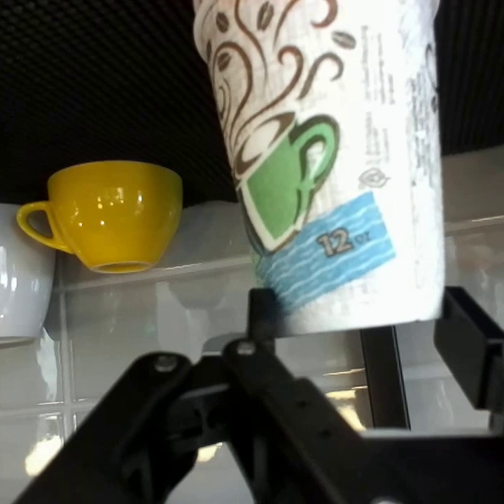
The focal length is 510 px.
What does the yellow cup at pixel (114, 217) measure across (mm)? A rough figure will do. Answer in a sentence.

The yellow cup at pixel (114, 217) measures 75 mm across.

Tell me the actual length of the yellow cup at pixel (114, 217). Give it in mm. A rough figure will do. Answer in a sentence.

Measured along its longest side, the yellow cup at pixel (114, 217) is about 113 mm.

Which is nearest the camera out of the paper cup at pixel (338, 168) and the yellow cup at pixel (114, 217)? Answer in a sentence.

In this photo, of the paper cup at pixel (338, 168) and the yellow cup at pixel (114, 217), the one closer to the camera is the paper cup.

